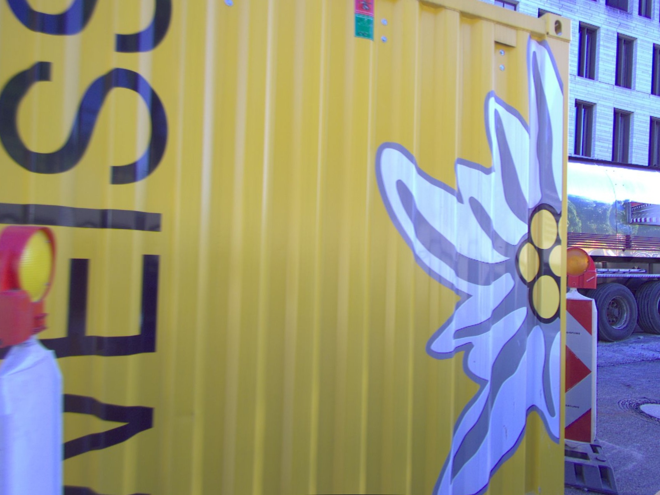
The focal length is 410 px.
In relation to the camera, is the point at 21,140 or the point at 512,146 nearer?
the point at 21,140

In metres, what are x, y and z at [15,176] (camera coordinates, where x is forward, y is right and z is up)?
(1.42, -1.04, 0.22)

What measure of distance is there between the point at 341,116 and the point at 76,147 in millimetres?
1000

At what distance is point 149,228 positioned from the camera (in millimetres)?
1518

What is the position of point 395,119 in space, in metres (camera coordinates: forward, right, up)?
(1.71, 0.28, 0.52)

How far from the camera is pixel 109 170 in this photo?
1451 mm

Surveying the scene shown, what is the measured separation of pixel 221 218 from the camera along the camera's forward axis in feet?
4.70

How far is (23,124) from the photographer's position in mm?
1325

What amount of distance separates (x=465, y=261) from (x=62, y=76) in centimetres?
170

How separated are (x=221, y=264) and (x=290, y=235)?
1.03ft

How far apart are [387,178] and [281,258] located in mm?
552

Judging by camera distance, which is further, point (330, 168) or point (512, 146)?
point (512, 146)

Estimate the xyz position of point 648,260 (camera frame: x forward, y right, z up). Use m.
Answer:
(8.18, 6.76, -0.26)

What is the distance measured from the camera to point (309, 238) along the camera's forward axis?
1705 millimetres

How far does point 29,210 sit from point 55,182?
0.52 ft

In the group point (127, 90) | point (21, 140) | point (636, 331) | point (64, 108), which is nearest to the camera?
point (21, 140)

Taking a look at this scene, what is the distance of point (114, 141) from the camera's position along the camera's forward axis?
1286 millimetres

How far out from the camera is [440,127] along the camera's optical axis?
1.82 metres

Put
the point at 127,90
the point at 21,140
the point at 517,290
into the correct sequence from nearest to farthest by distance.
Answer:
the point at 21,140
the point at 127,90
the point at 517,290

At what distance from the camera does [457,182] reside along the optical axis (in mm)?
1901

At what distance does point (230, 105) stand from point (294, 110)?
23 cm

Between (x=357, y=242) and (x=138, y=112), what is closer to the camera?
(x=138, y=112)

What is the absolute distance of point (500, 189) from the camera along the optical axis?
6.64 ft
